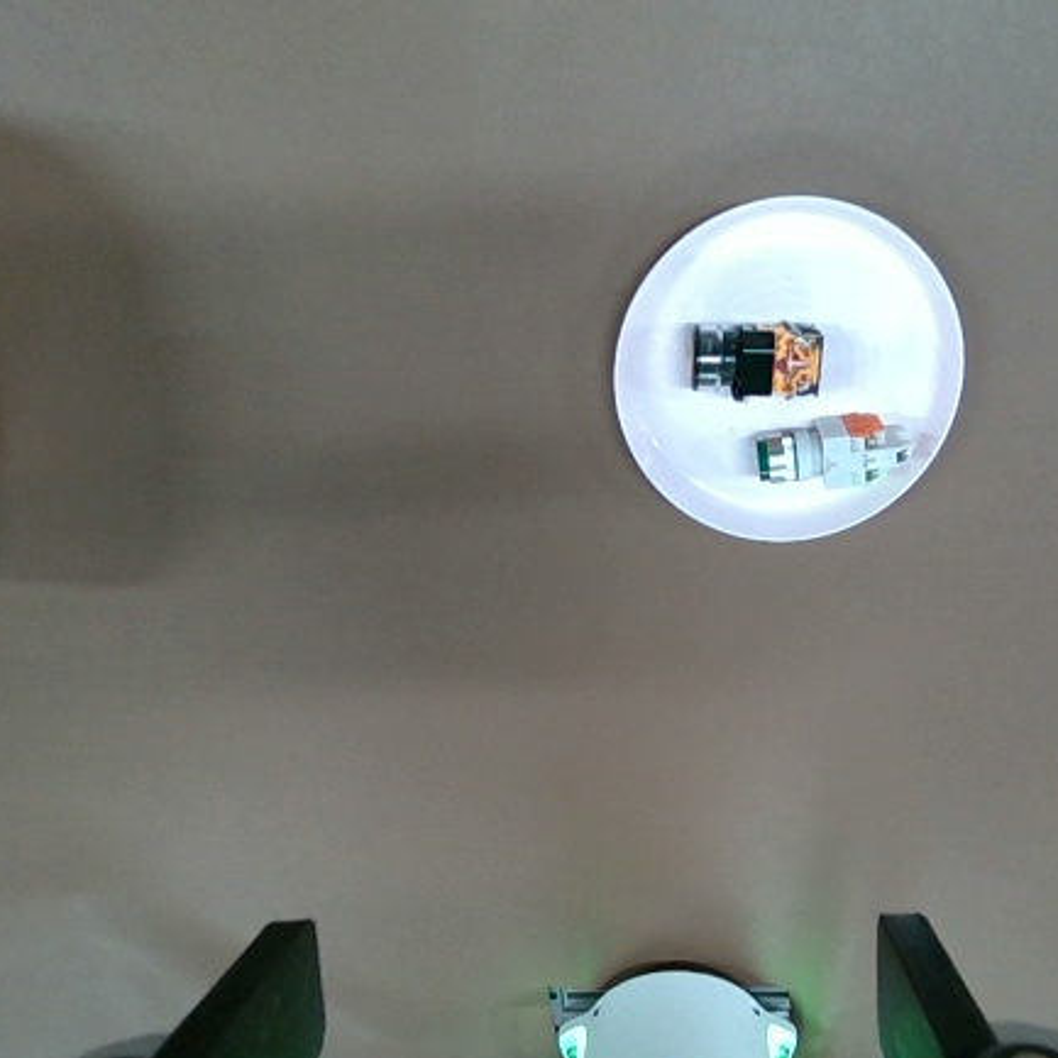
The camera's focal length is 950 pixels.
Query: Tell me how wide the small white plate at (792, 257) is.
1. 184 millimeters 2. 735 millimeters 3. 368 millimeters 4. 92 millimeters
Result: 1
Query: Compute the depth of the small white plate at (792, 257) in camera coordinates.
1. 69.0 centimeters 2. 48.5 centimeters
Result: 2
